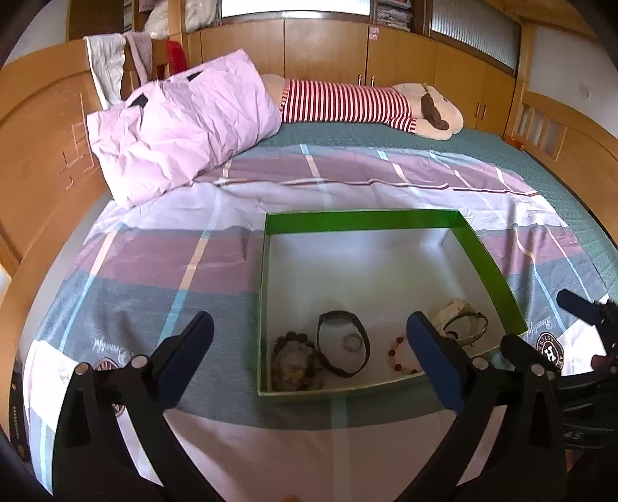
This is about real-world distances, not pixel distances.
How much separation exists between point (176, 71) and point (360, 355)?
112.3 centimetres

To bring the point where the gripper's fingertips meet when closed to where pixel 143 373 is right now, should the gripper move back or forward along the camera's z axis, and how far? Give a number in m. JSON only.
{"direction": "back", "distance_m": 0.074}

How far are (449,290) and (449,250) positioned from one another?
2.77 inches

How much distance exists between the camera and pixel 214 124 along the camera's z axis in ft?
1.601

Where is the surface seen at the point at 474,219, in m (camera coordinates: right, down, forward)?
(0.345, -0.056, 0.408)

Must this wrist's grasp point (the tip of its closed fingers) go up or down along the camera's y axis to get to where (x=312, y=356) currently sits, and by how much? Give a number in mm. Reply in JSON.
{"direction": "down", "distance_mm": 76}

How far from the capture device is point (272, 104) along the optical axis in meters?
0.618

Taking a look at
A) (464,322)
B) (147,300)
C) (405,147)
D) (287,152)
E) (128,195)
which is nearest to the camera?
(464,322)

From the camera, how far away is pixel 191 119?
0.429 metres

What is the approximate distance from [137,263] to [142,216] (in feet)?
0.440

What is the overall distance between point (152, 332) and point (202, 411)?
0.393ft

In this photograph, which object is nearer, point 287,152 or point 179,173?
point 179,173

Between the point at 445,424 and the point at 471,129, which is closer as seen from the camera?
the point at 445,424

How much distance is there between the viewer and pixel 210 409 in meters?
0.181

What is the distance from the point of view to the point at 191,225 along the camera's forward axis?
1.252ft

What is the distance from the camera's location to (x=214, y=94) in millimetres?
503

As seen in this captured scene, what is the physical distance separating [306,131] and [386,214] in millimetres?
565

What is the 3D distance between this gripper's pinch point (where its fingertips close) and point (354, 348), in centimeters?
13.9

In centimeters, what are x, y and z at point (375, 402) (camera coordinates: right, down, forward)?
(6.6, 15.6, 19.2)

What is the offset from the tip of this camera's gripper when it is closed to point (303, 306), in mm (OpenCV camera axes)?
(-6, 37, 146)

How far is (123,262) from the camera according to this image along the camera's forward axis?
31.4 cm

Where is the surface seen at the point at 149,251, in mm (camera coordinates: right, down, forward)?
(-267, 10, 334)

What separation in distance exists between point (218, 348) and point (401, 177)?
503 mm

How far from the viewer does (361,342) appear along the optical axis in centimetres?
24.2

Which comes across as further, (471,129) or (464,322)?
(471,129)

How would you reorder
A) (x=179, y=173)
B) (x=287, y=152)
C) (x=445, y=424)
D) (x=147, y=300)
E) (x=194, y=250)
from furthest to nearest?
(x=287, y=152) → (x=179, y=173) → (x=194, y=250) → (x=147, y=300) → (x=445, y=424)

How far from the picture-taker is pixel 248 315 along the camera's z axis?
265mm
